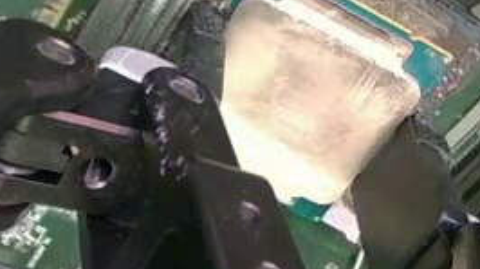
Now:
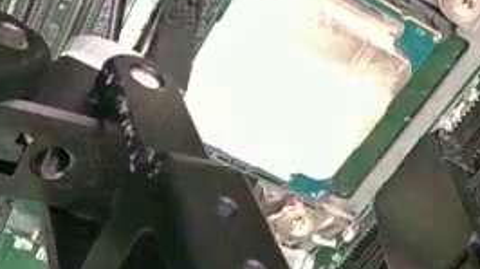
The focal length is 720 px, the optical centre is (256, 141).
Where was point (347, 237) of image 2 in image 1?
hidden
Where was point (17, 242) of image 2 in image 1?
hidden
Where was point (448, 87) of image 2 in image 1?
out of view
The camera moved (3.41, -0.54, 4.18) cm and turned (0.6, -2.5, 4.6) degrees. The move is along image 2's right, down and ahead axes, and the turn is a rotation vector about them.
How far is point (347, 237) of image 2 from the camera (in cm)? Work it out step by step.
In image 1: hidden, so can't triangulate
Depth ≈ 19.2 cm
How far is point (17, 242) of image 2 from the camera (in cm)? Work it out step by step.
In image 1: hidden, so can't triangulate
Depth ≈ 20.1 cm
